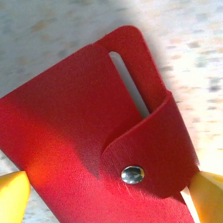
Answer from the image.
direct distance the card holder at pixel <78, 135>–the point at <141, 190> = 3.9 centimeters.
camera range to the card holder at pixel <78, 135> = 8.0 centimeters.
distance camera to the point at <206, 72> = 7.5 centimeters.
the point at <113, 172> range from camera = 8.2 centimeters.
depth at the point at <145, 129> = 7.6 centimeters.
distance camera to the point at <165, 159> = 7.9 centimeters.
